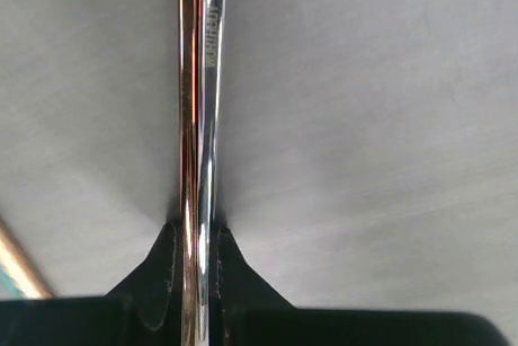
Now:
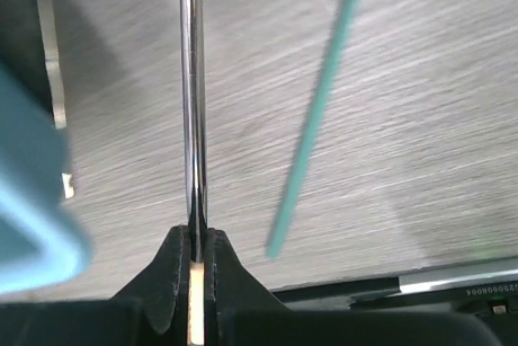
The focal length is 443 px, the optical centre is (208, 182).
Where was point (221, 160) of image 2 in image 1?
hidden
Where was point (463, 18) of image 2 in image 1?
[372, 197]
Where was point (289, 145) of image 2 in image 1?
hidden
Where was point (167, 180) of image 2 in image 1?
hidden
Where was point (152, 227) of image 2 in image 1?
out of view
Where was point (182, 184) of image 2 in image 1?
hidden
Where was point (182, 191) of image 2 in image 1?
hidden
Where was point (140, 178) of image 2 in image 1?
out of view
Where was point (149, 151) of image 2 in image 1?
out of view
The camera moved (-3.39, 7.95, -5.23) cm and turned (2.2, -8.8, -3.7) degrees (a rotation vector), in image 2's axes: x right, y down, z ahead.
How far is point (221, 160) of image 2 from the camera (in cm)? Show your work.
Match in image 1: hidden, so can't triangulate
Estimated depth ≈ 25.8 cm
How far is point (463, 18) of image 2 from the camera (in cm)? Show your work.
Match in image 1: (372, 197)
Lens distortion: small
With the camera's turn undone = (372, 197) rotated by (-2.2, 8.8, 3.7) degrees = (453, 229)
Parallax in y = 229 - 18 = 211 px
Pixels from centre = 229 - 182 = 47 px
Depth = (focal length * move down - pixels from centre * move ahead) / parallax = (443 * 7.95 - 47 * (-5.23)) / 211 = (3521.85 - (-245.81)) / 211 = 3767.66 / 211 = 17.9 cm
